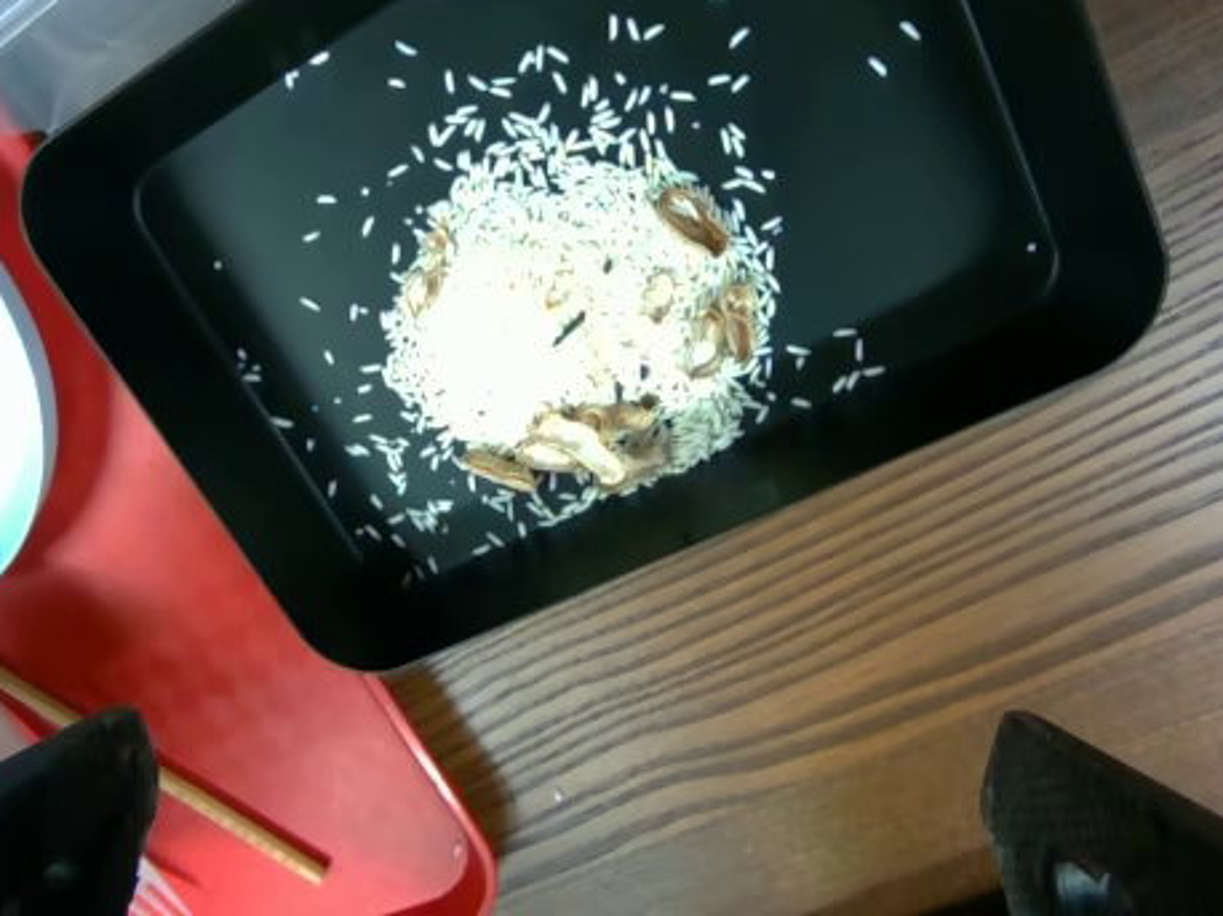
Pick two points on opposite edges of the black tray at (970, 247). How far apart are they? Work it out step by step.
Real size ≈ 27.0 cm
Opposite edges: (140, 400), (1080, 10)
Size in the image = sqrt((1080 - 140)^2 + (400 - 10)^2) = 1018 px
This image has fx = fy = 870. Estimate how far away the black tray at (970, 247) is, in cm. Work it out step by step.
Distance from the camera = focal length * real size / size in the image = 870 * 27.0 / 1018 = 23.1 cm
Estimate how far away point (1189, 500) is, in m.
0.275
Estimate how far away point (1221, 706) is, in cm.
29.9
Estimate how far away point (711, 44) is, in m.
0.242
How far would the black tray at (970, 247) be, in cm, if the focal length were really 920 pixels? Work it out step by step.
Distance from the camera = focal length * real size / size in the image = 920 * 27.0 / 1018 = 24.4 cm
